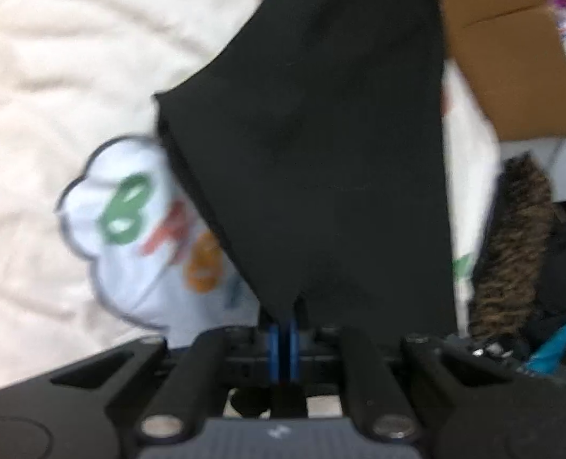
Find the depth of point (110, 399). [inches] Around 2.5 in
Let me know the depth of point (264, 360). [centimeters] Around 9.4 cm
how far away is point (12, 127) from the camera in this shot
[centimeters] Around 18.2 cm
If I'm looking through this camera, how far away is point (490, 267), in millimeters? Around 533 mm
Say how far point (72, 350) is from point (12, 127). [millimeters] Around 136 mm
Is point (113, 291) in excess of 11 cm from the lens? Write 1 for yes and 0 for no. 1
